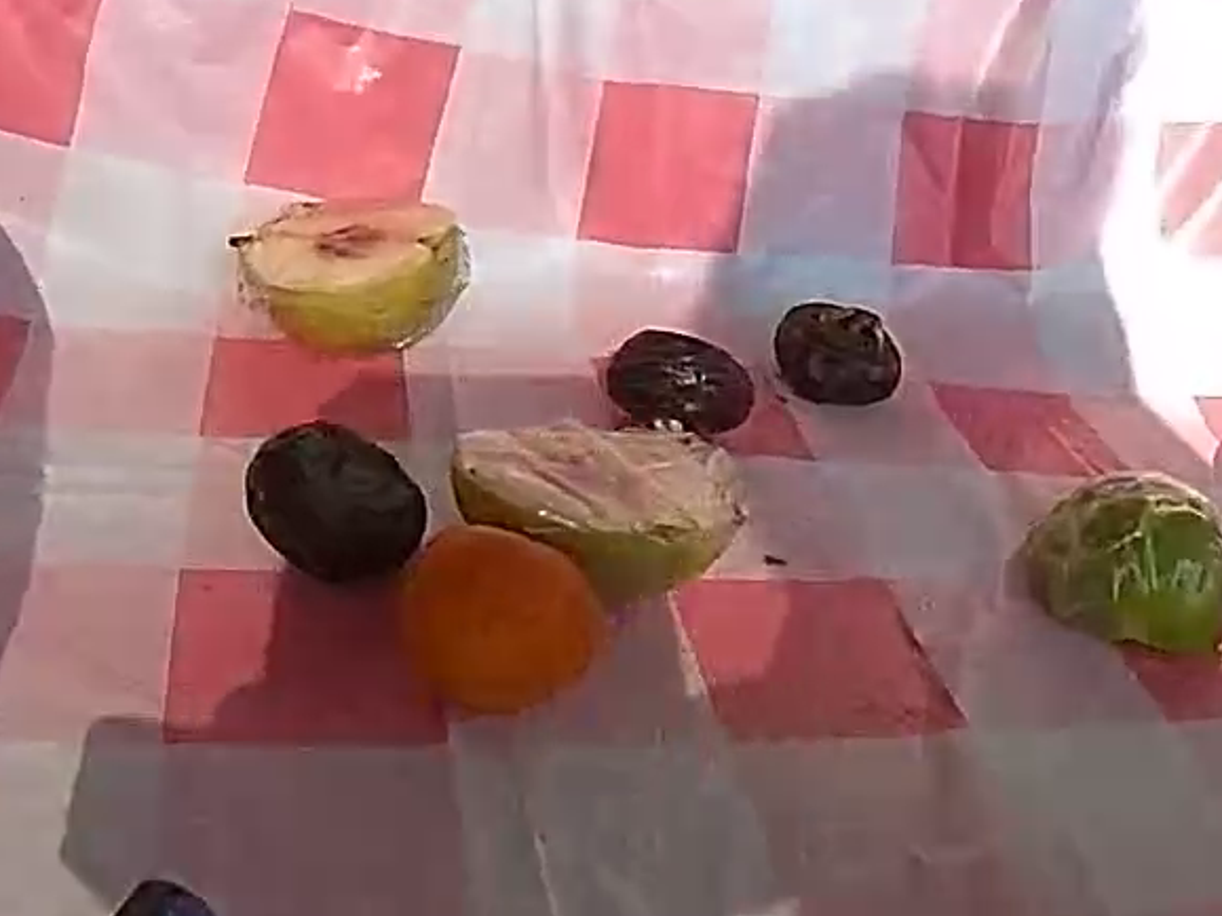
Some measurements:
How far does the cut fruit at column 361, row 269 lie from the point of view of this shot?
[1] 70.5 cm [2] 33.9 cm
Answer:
[2] 33.9 cm
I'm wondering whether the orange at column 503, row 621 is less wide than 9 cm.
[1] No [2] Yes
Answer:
[2] Yes
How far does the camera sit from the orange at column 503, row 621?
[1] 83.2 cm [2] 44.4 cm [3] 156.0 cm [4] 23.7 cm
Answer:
[4] 23.7 cm
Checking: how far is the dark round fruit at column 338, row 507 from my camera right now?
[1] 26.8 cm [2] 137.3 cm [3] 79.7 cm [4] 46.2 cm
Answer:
[1] 26.8 cm
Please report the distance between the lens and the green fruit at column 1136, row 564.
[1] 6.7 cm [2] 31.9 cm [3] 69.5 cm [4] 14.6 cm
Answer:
[2] 31.9 cm
